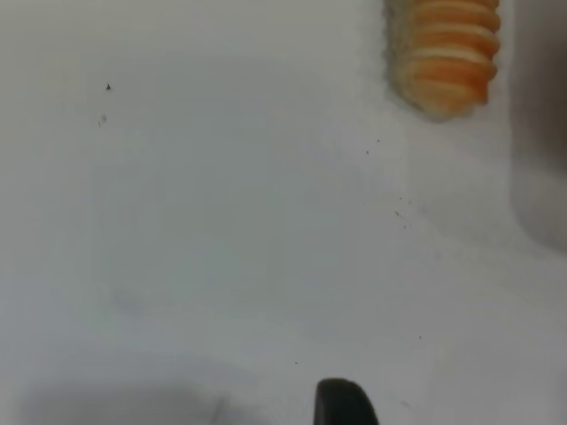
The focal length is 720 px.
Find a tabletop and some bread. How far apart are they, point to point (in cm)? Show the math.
Tabletop: at (110, 235), depth ≈ 43.4 cm
Bread: at (444, 35), depth ≈ 42.9 cm
Offset in the image plane ≈ 23.1 cm
Depth offset = 43.4 − 42.9 = 0.5 cm
Distance = √(offset in the image plane² + depth offset²) = √(23.1² + 0.5²) = 23.1 cm
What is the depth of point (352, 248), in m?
0.440
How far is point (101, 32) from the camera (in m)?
0.461
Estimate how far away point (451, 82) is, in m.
0.427
